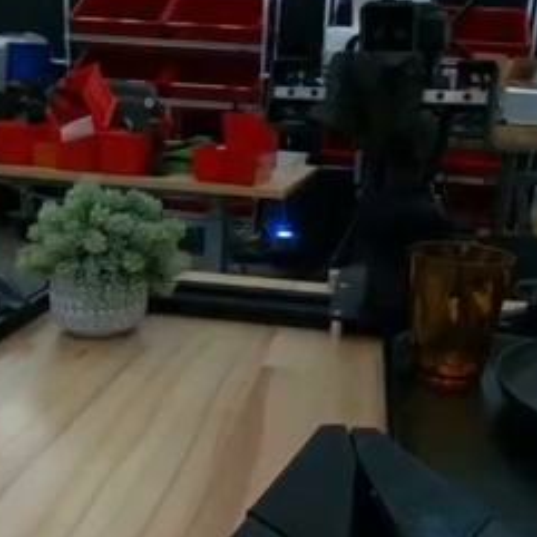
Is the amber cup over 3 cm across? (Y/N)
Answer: Y
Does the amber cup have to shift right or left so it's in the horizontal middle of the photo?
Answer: left
